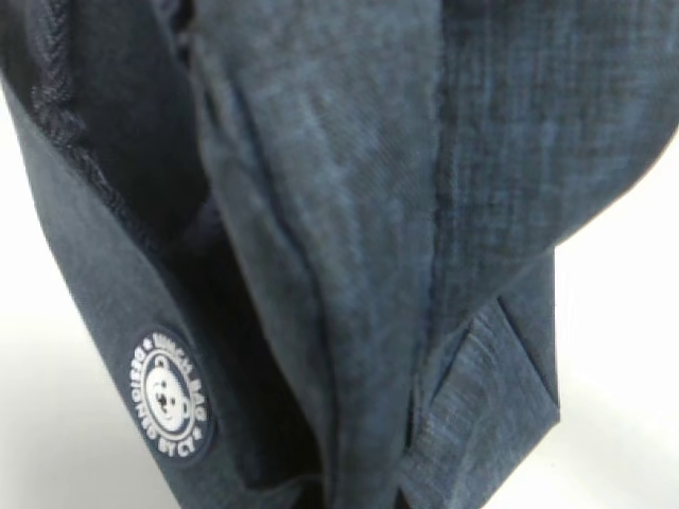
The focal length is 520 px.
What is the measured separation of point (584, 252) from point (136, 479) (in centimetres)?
23.2

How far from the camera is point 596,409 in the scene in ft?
0.776

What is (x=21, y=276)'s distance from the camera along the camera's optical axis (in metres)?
0.238

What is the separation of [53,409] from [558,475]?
0.704 feet

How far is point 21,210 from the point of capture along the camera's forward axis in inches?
9.84

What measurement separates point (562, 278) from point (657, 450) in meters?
0.085

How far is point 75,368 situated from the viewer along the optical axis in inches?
8.81

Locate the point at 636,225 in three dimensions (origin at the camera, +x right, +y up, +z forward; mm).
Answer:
(155, 8, 277)

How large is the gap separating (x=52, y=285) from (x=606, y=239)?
270 mm

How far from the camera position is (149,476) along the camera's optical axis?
0.212m

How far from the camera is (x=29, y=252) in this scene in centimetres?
24.2

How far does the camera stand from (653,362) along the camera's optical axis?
0.249 metres

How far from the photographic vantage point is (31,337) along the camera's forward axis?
0.227m

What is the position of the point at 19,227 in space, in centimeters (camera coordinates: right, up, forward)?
(-15.1, 0.6, 24.7)

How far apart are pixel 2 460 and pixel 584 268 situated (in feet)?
0.898

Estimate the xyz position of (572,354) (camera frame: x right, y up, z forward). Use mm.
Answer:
(108, -53, 246)

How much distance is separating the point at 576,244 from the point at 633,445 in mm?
97

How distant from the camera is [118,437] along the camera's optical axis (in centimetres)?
21.6
